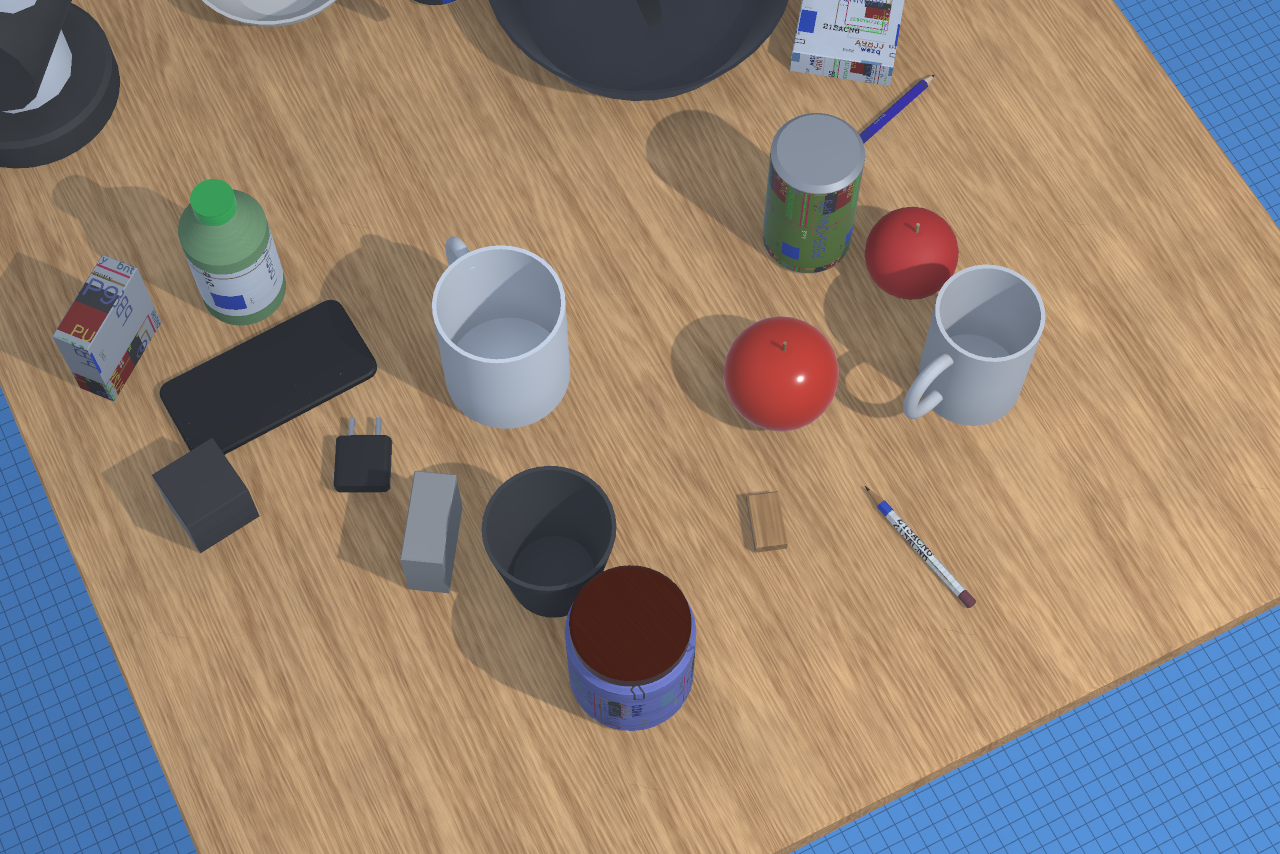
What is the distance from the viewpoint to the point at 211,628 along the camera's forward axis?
1.473 meters

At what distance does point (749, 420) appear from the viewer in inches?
59.33

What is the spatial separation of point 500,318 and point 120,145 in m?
0.331

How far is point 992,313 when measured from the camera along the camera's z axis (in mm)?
1528

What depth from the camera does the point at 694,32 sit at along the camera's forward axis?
1675 mm

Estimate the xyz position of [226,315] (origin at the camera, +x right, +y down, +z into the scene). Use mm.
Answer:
(-301, -81, 1560)

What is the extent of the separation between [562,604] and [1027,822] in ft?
2.684

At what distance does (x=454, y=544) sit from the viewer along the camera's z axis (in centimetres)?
148.6

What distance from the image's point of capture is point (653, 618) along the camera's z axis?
1365 millimetres

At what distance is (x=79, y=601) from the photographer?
217.9cm

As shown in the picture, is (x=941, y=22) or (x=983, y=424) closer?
(x=983, y=424)

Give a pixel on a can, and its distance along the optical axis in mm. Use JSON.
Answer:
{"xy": [812, 192], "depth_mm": 1481}

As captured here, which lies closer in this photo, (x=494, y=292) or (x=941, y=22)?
(x=494, y=292)

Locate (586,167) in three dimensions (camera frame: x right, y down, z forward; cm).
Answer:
(-4.1, -19.7, 162.8)

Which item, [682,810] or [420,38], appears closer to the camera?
[682,810]

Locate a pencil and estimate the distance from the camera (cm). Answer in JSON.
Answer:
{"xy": [923, 550], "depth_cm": 148.8}

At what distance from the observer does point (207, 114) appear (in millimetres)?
1649

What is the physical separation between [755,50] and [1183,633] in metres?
0.534

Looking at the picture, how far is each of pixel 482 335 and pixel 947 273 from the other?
0.340m
